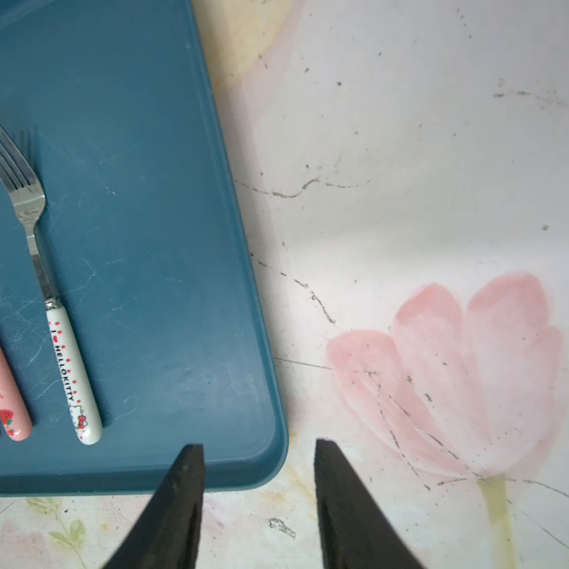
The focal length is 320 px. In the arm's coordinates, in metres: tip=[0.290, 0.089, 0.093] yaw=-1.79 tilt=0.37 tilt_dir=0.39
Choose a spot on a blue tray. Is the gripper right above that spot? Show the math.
Blue tray: at (85, 72)
Spot straight below the gripper: (290, 355)
Gap right in the image ≈ -0.109 m
Gap up in the image ≈ 0.138 m
Image right, in the arm's axes = (cos(yaw), sin(yaw)) = (cos(-1.79), sin(-1.79)) = (-0.217, -0.976)
Image up, in the arm's axes = (-sin(yaw), cos(yaw)) = (0.976, -0.217)
Move = gap right × image right + gap up × image up = -0.109 × (-0.217, -0.976) + 0.138 × (0.976, -0.217) = (0.158, 0.076) m
New position = tip + move = (0.290, 0.089) + (0.158, 0.076) = (0.448, 0.165) m
Distance to move = √(0.158² + 0.076²) = 0.175 m
Lined up (within 0.02 m)? 0.175 ≥ 0.02, so no
